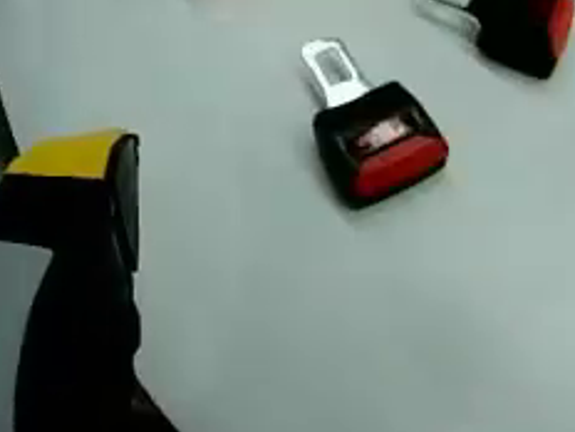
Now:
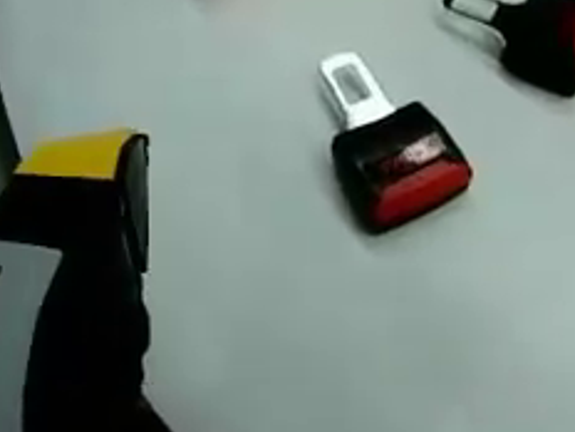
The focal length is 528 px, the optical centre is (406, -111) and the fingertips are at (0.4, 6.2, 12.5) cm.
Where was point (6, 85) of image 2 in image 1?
[2, 80]
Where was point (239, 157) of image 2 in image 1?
[225, 142]
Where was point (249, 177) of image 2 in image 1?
[234, 159]
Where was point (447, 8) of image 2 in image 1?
out of view
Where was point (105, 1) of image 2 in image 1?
out of view
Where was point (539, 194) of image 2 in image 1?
[515, 172]
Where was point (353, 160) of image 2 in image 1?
[333, 136]
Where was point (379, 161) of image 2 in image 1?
[358, 137]
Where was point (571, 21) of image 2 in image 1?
[544, 6]
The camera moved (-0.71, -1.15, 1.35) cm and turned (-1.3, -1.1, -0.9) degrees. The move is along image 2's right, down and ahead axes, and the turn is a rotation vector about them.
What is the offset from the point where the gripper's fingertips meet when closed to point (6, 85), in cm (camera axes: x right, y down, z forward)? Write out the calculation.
Match in image 1: (2, 80)
Lens distortion: too large to triangulate
Depth by eye ≈ 22.5 cm
Right of the camera ≈ -23.2 cm
Down from the camera ≈ 11.4 cm
From the fingertips = (right, down, depth) - fingertips = (-23.2, 11.4, 22.5) - (0.4, 6.2, 12.5) = (-23.6, 5.2, 10.0) cm
Between the fingers? no
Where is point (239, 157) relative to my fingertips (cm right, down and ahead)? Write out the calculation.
Match in image 1: (225, 142)
Lens distortion: too large to triangulate
Depth by eye ≈ 22.3 cm
Right of the camera ≈ -8.1 cm
Down from the camera ≈ 13.0 cm
From the fingertips = (right, down, depth) - fingertips = (-8.1, 13.0, 22.3) - (0.4, 6.2, 12.5) = (-8.5, 6.8, 9.8) cm
Between the fingers? no
